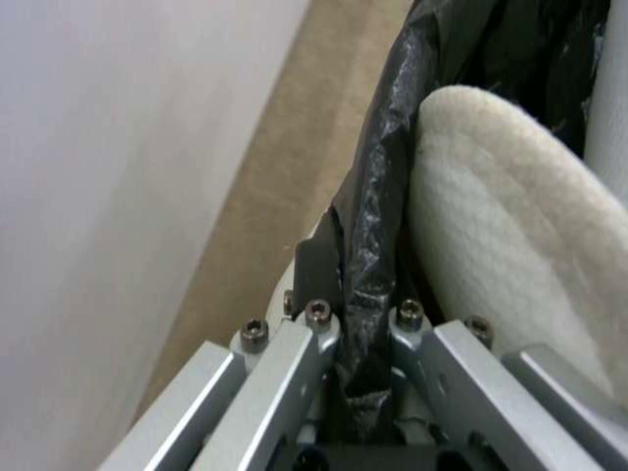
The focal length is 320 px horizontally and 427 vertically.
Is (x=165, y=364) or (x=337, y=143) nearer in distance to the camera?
(x=165, y=364)

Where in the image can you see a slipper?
(516, 243)

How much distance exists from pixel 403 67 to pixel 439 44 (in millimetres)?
24

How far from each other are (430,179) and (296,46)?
655mm

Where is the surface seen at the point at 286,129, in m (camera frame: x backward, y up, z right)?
(-0.624, 0.152, -0.050)

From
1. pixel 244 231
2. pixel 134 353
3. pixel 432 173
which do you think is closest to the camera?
pixel 432 173

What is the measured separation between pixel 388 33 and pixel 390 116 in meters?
0.73

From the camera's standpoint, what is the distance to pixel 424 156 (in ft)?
0.39

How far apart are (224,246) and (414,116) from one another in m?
0.45

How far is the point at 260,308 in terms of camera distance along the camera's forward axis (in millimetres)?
498

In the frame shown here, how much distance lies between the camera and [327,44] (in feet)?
2.35

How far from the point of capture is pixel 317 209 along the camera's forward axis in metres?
0.57

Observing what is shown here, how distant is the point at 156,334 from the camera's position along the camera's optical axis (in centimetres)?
41.9

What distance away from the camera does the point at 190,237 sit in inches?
17.54

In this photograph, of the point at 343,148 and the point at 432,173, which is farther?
the point at 343,148

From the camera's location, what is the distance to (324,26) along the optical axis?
73.3cm

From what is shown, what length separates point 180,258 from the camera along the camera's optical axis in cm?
43.4

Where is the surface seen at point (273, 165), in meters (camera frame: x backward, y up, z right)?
(-0.591, 0.094, -0.071)
